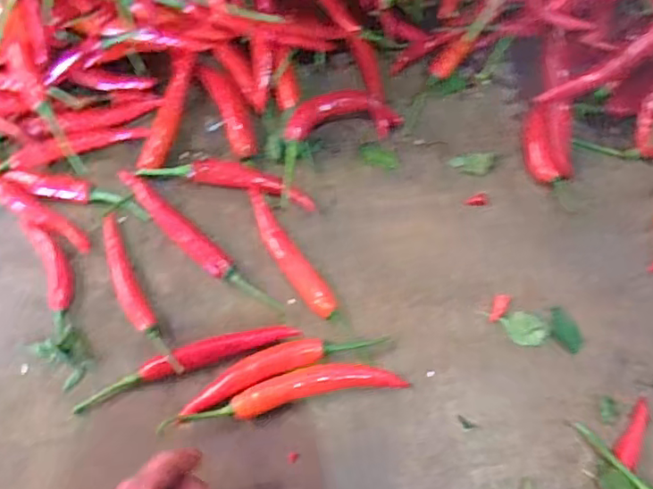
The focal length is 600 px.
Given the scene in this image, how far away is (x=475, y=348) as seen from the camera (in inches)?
18.75

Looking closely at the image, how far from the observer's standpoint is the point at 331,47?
55.1 centimetres

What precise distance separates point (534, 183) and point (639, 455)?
22.4 centimetres

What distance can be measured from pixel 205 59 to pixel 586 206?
35.6 centimetres

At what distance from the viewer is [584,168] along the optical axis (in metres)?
0.503

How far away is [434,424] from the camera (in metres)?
0.460

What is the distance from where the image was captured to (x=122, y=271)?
0.490 metres

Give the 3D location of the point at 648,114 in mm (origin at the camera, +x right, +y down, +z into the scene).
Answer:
(256, -103, 475)

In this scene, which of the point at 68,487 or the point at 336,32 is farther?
the point at 336,32

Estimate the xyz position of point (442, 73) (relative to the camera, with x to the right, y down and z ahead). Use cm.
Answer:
(10.2, -15.1, 52.8)

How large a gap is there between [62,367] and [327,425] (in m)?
0.218

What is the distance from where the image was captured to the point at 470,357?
47.4 centimetres

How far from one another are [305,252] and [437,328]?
0.402 ft

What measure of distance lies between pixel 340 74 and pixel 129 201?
0.218m

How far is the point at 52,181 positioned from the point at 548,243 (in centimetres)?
42.5

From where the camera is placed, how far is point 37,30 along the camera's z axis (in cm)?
44.9

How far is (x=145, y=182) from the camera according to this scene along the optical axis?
50.9 centimetres

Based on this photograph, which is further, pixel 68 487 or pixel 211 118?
pixel 211 118

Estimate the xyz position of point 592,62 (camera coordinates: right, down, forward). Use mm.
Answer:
(216, -148, 485)

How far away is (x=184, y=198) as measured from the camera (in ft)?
1.690
